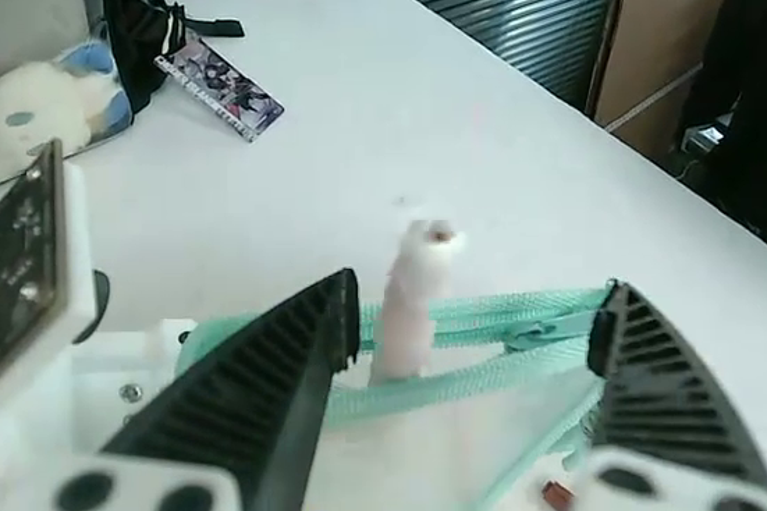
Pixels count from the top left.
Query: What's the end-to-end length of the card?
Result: I'd guess 0.096 metres.
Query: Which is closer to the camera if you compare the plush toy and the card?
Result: The plush toy is nearer the lens.
